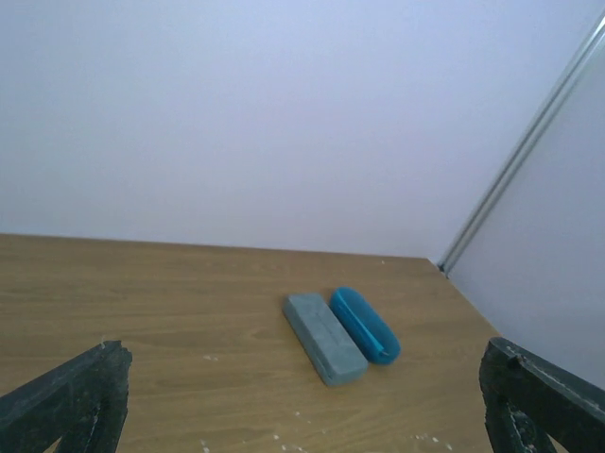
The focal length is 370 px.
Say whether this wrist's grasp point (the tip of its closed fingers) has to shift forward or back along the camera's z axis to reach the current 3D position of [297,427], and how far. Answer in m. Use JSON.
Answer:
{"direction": "forward", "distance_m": 0.367}

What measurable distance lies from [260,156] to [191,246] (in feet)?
0.703

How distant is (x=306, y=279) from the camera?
732 millimetres

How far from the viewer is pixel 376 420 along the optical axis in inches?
20.14

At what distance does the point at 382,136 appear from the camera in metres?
0.704

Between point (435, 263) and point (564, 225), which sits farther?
point (435, 263)

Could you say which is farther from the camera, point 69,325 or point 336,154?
point 336,154

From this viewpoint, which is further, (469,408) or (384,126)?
(384,126)

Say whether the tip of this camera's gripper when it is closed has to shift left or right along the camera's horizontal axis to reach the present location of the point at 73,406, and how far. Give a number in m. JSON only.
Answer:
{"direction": "left", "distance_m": 0.047}

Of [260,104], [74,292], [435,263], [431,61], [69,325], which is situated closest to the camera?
[69,325]

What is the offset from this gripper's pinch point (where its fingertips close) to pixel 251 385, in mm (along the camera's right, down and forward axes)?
(-66, 172, 395)

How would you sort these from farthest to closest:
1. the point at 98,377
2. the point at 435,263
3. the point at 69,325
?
1. the point at 435,263
2. the point at 69,325
3. the point at 98,377

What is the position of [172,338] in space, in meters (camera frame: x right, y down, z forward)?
(-0.177, 0.149, 0.510)

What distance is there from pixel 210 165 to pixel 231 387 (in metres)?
0.347

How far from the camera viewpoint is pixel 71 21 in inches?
17.31

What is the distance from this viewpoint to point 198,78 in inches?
20.79

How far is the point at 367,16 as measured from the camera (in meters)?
0.557

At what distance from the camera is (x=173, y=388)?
0.449 meters

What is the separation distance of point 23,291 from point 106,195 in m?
0.178

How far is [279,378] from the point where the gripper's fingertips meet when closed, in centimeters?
45.5

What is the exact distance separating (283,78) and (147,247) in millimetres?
366

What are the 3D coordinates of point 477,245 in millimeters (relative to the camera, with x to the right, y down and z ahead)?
(457, 40, 954)

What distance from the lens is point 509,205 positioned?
34.80 inches

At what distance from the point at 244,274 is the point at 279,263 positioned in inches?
3.49

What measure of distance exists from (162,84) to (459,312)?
739mm

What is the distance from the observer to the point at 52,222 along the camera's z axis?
580 mm

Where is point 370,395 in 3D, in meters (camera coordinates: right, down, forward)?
(0.102, 0.244, 0.544)
